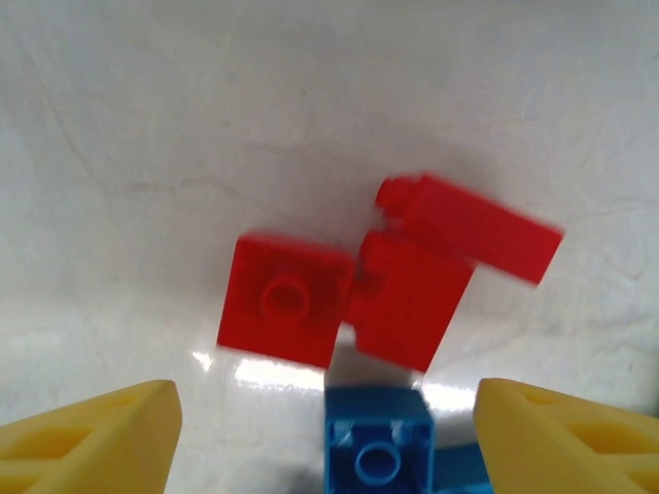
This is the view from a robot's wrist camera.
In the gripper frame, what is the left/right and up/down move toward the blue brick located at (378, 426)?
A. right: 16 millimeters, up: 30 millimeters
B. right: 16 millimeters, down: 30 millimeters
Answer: B
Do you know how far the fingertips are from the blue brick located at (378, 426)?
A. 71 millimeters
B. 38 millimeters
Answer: B
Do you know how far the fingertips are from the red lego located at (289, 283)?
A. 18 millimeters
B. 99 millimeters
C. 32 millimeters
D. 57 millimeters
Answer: C
